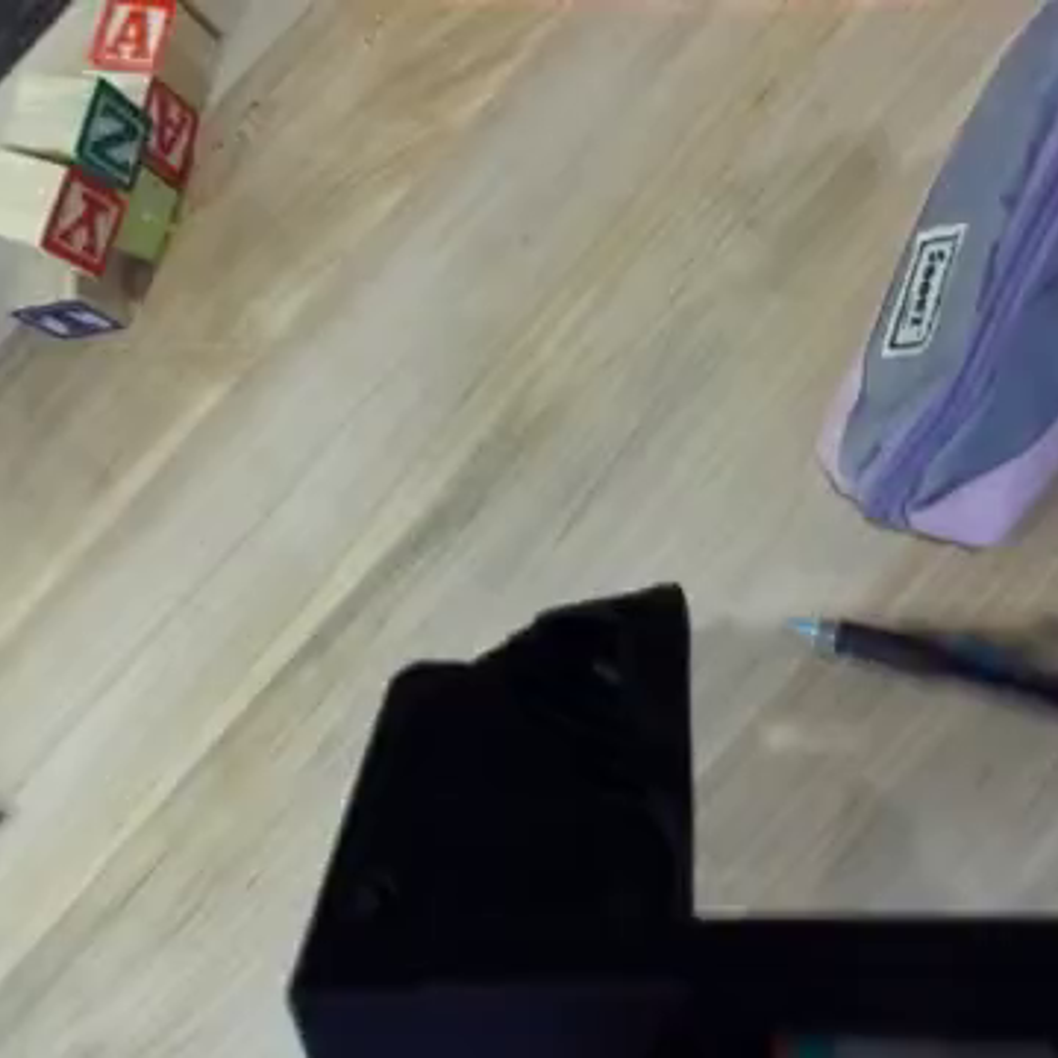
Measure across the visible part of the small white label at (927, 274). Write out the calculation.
True size ≈ 3.7 cm
Edge pixels: (903, 353), (942, 226)
Size in pixels = √((942 − 903)² + (353 − 226)²) = 133 px
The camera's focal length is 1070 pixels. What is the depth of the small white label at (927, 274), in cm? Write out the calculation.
Depth = focal length × true size / size in pixels = 1070 × 3.7 / 133 = 29.8 cm
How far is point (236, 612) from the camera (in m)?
0.394
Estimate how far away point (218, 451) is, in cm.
40.5
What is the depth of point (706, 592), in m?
0.366
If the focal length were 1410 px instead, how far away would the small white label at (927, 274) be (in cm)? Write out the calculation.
Depth = focal length × true size / size in pixels = 1410 × 3.7 / 133 = 39.2 cm
